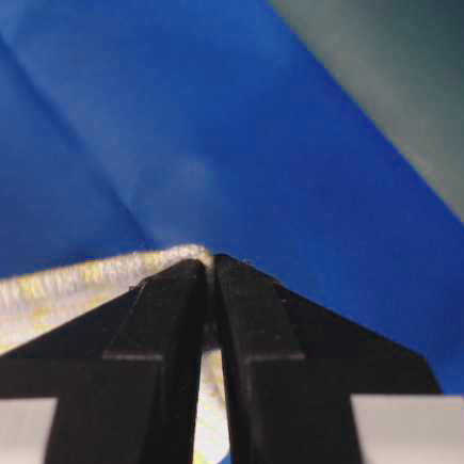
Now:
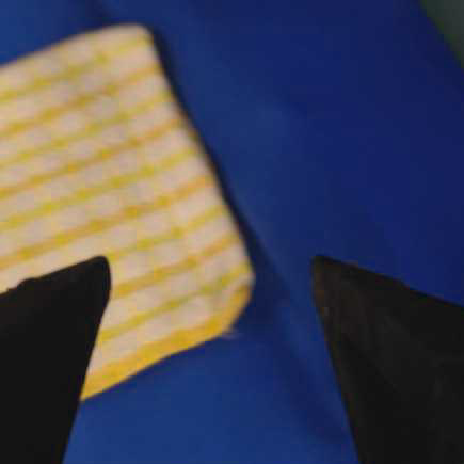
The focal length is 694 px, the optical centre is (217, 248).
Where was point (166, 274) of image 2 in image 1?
hidden
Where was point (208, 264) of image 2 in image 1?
hidden
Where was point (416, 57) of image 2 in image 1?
[304, 89]
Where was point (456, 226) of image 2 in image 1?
[351, 231]
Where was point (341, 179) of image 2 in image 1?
[249, 206]
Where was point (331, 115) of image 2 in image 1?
[235, 152]
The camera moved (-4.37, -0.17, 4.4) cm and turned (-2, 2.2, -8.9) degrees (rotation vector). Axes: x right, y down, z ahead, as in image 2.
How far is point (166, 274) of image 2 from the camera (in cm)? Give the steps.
In image 1: hidden, so can't triangulate
Depth by eye ~ 25.2 cm
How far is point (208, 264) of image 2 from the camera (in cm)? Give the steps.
In image 1: hidden, so can't triangulate
Depth by eye ~ 25.4 cm
